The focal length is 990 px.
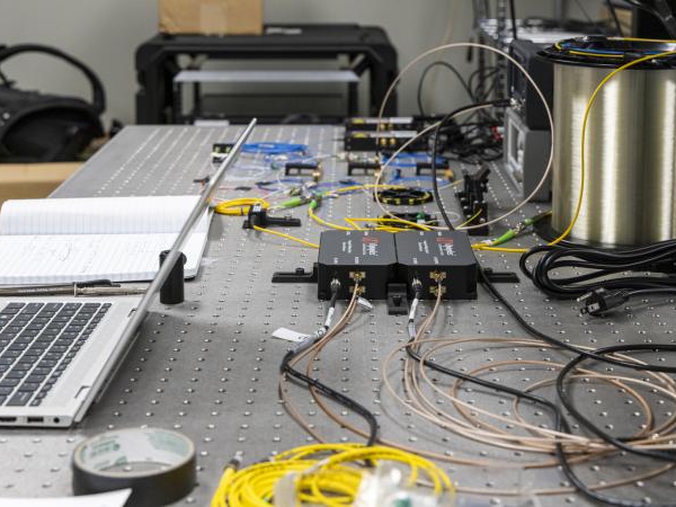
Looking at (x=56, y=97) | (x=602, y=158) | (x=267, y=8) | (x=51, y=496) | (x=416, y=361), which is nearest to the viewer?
(x=51, y=496)

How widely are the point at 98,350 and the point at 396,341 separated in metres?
0.33

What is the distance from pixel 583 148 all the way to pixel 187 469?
827 mm

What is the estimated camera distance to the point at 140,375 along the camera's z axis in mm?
1043

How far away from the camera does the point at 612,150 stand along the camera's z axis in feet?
4.54

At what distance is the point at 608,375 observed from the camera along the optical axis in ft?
3.39

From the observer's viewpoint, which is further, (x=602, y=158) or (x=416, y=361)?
(x=602, y=158)

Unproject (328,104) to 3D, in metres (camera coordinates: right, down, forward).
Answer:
(-0.04, -0.58, 3.86)

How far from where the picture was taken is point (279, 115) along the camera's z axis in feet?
11.6

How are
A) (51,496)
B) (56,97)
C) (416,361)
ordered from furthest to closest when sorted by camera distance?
(56,97)
(416,361)
(51,496)

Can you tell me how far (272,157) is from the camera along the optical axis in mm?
2096

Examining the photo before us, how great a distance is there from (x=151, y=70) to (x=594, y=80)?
2112mm

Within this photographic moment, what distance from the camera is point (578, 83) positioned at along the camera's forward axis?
1403 mm

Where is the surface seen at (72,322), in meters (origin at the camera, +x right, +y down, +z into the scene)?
(-0.30, 0.08, 1.12)

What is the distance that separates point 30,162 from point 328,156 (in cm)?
137

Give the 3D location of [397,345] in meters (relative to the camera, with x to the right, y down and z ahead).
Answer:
(0.07, 0.10, 1.12)

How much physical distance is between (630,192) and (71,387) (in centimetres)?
82

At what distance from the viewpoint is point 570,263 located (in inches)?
52.9

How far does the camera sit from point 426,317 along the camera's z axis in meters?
1.20

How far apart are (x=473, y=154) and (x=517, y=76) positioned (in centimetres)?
33

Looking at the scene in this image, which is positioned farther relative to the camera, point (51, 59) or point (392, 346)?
point (51, 59)

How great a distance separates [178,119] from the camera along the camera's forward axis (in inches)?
132
